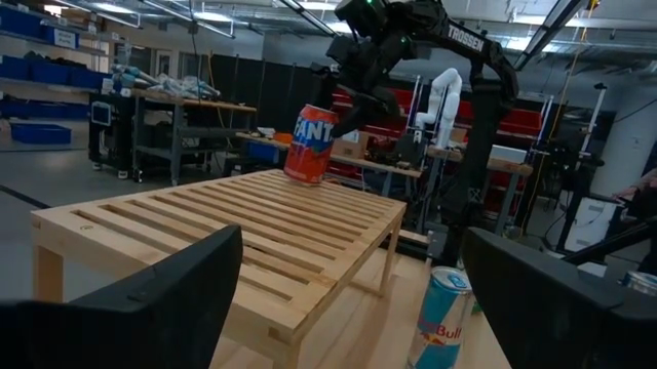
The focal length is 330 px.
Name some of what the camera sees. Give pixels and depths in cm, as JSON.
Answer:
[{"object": "orange Fanta can", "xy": [310, 145], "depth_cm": 52.0}]

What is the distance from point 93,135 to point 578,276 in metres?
4.47

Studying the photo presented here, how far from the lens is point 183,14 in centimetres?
484.7

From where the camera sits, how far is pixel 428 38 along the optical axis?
0.56 meters

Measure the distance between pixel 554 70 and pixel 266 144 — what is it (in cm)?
387.4

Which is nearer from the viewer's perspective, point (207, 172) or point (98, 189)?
point (98, 189)

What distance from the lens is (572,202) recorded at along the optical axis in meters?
3.29

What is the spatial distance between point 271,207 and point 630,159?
511.3 cm

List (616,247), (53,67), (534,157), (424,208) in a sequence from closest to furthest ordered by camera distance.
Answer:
(616,247), (424,208), (534,157), (53,67)

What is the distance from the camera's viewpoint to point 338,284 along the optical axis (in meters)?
0.26

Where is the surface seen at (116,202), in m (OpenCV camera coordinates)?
(-0.215, 0.015, 0.331)

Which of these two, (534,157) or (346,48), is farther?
(534,157)

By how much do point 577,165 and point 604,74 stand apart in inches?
71.18

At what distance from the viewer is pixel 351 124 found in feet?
1.70

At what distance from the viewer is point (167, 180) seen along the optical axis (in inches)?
146.09

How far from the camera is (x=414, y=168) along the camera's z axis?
2.92 m

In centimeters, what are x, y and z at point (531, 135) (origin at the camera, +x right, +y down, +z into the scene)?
(217.3, -56.2, 356.8)

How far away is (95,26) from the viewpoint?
4858 millimetres
